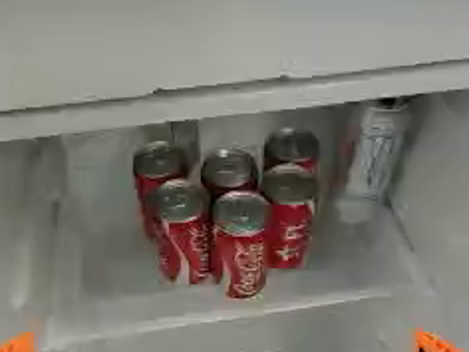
<question>Grasp planning: width of the red can at (243, 209)? Reply in plain English.</question>
<answer>Something like 4.4cm.</answer>
